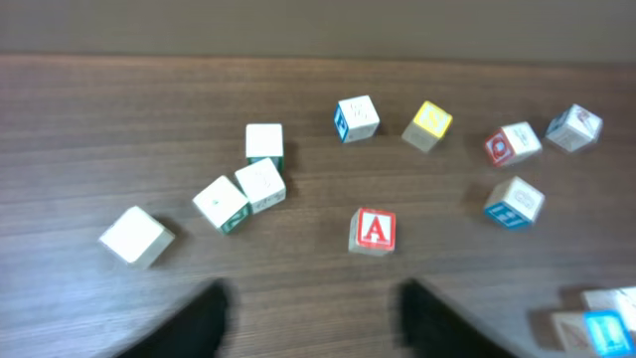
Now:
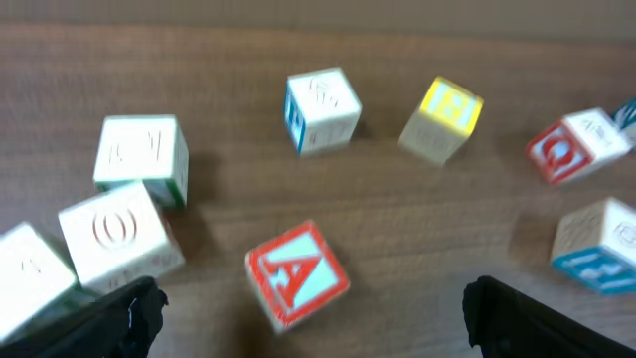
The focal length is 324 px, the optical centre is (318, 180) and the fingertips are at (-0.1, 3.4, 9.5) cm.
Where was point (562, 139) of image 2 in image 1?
[501, 140]
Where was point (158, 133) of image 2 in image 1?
[274, 133]
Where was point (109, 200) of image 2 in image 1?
[256, 166]
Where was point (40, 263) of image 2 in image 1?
[232, 192]
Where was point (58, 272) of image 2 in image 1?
[239, 197]
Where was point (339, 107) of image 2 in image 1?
[367, 119]
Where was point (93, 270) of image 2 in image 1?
[255, 198]
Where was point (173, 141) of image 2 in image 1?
[281, 137]
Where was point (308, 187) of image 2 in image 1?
[347, 162]
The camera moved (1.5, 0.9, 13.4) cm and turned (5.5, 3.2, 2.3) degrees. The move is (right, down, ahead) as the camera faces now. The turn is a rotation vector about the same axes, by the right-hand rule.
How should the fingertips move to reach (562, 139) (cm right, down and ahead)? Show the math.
Match in image 1: (501, 140)
Lens distortion: small
Without the rotation = (501, 140) rotated by (-5.5, -3.2, -2.3) degrees = (475, 165)
Shift in x = 475 - 562 = -87 px
Pixels from centre = 475 - 318 = 157 px
Depth = (focal length * move right - pixels from centre * move ahead) / shift = (324 * 1.5 - 157 * 13.4) / (-87) = (486 - 2103.8) / (-87) = -1617.8 / (-87) = 18.6 cm
Right of the camera: about 14.3 cm
Down from the camera: about -2.3 cm
Offset = (right, down, depth) - fingertips = (14.3, -2.3, 18.6) - (-0.1, 3.4, 9.5) = (14.4, -5.7, 9.1) cm
If I closed now, would that point be between the fingertips? no
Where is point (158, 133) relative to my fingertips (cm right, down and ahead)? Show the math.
Match in image 1: (274, 133)
Lens distortion: small
Without the rotation = (274, 133) rotated by (-5.5, -3.2, -2.3) degrees = (255, 166)
Shift in x = 255 - 158 = 97 px
Pixels from centre = 255 - 318 = -63 px
Depth = (focal length * move right - pixels from centre * move ahead) / shift = (324 * 1.5 - (-63) * 13.4) / 97 = (486 - (-844.2)) / 97 = 1330.2 / 97 = 13.7 cm
Right of the camera = (x - centre x) * depth / focal length = (158 - 318) * 13.7 / 324 = -6.8 cm
Down from the camera = (y - centre y) * depth / focal length = (133 - 180) * 13.7 / 324 = -2.0 cm
Offset = (right, down, depth) - fingertips = (-6.8, -2.0, 13.7) - (-0.1, 3.4, 9.5) = (-6.7, -5.4, 4.2) cm
If I closed now, would that point be between the fingertips? no
